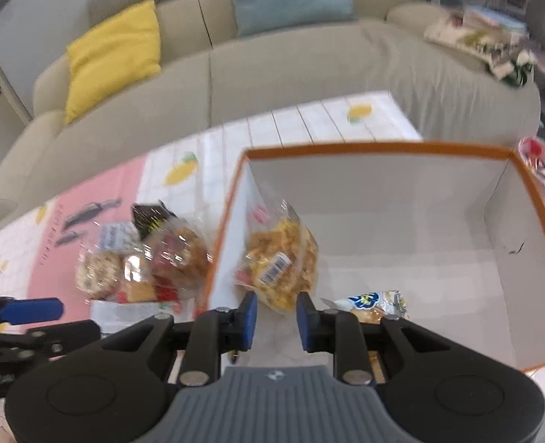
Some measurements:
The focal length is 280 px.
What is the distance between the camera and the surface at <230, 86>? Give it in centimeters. Maybe 62.6 cm.
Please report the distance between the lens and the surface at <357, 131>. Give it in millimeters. About 427 mm.
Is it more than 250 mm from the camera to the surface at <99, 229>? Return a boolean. true
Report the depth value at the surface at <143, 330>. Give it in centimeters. It's 8.0 cm away.
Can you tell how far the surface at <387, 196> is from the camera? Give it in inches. The depth is 11.5 in.
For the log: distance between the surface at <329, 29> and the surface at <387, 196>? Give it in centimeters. The distance is about 73.3 cm.
